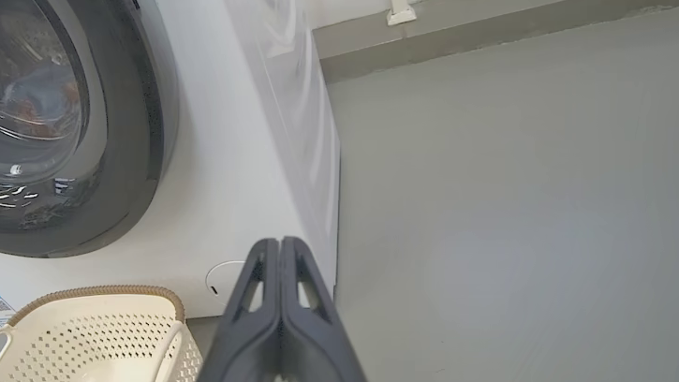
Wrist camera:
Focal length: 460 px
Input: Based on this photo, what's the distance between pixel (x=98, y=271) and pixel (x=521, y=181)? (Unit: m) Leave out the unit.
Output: 0.640
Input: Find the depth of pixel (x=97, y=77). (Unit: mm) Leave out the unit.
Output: 367
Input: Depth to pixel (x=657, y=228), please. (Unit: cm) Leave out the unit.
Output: 64.2
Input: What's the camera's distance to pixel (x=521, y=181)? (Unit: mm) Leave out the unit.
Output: 772
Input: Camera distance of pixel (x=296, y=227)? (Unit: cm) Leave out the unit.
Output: 52.4
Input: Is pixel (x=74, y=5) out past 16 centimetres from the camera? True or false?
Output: True.
